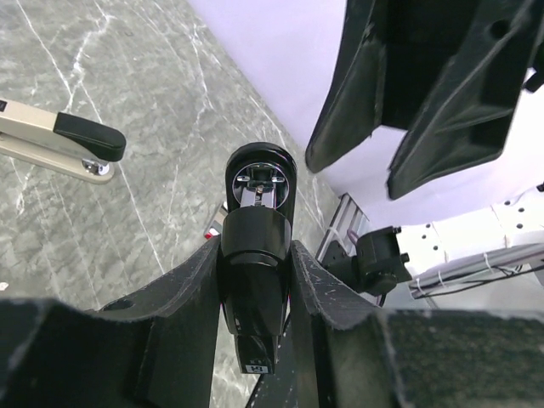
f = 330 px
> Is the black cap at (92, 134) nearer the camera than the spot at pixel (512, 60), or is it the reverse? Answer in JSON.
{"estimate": "spot at pixel (512, 60)"}
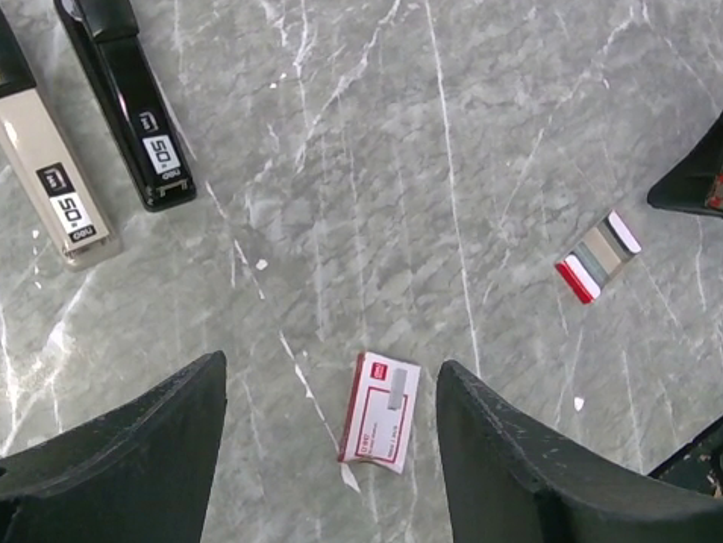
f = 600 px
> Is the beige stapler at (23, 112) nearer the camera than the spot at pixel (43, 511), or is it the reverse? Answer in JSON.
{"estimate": "spot at pixel (43, 511)"}
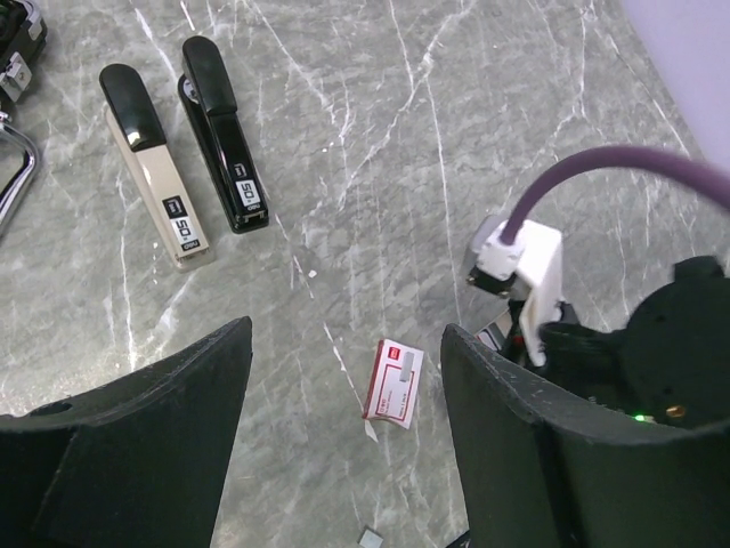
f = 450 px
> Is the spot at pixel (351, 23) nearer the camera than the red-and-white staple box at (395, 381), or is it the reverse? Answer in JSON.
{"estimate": "red-and-white staple box at (395, 381)"}
